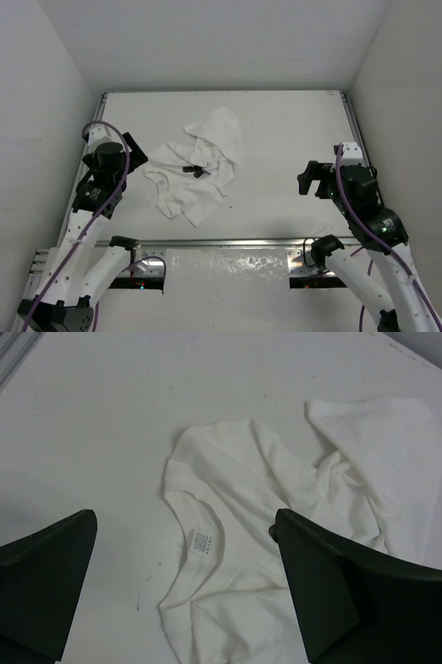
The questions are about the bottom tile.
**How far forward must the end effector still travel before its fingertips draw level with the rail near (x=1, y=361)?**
28.0cm ahead.

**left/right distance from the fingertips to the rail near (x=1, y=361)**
Just about 24.3cm to the left.

